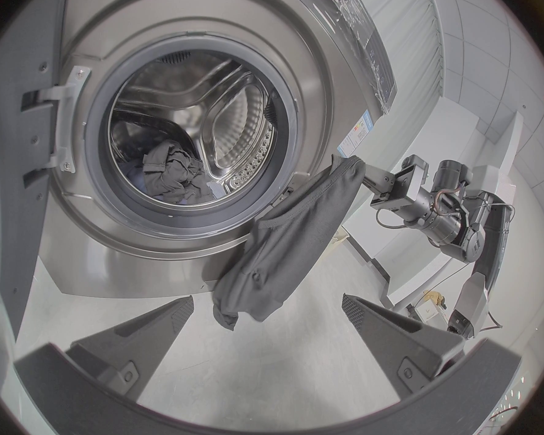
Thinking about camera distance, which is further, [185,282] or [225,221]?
[185,282]

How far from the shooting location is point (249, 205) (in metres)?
0.331

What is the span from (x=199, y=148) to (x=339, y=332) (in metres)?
1.095

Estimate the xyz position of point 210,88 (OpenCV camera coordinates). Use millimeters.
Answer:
(-159, -348, 334)

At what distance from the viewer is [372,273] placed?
1.931m

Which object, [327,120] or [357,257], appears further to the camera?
[357,257]

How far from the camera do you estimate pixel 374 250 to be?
2191 millimetres

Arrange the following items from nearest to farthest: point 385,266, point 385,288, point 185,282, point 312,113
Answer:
point 312,113 < point 185,282 < point 385,288 < point 385,266

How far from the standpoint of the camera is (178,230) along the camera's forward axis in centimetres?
27.6

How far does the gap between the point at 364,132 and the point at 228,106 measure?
0.381 meters

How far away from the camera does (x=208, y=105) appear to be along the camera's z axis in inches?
14.27

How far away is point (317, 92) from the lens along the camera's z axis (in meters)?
0.208

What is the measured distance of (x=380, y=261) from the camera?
228.0cm

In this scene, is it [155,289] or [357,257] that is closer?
[155,289]

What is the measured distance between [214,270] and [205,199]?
20.7 cm

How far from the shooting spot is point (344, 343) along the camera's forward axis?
2.263 feet

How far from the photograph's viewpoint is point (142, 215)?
225 millimetres

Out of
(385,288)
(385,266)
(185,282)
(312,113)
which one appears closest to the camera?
(312,113)

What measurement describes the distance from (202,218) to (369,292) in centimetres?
175.8

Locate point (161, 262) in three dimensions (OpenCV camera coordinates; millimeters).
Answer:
(-242, 99, 296)

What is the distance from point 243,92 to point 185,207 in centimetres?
38.1

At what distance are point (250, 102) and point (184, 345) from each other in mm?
767

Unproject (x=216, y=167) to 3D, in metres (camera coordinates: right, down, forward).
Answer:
(-0.200, -0.181, 0.541)
